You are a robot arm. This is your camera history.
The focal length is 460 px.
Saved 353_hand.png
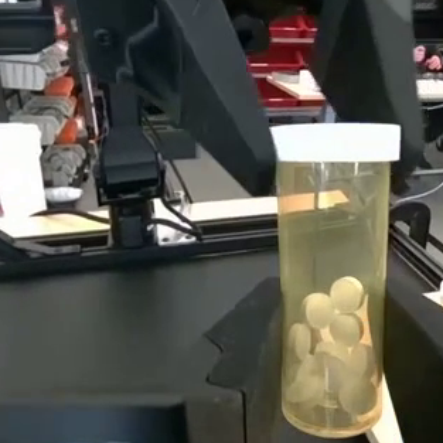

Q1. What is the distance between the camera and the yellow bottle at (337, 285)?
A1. 9.0 centimeters

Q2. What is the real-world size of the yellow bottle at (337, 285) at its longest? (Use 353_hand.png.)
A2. 6.2 centimeters

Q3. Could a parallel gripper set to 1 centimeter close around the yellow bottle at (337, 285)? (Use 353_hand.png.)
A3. No

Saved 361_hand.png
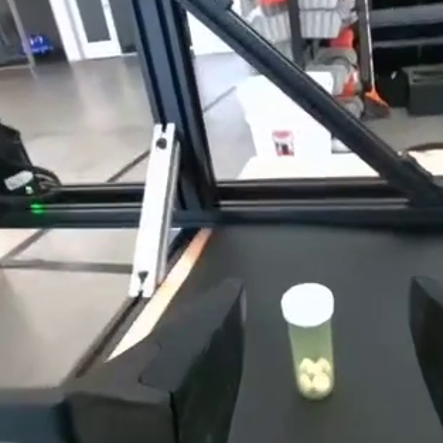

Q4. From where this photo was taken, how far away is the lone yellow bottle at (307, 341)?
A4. 23.8 centimeters

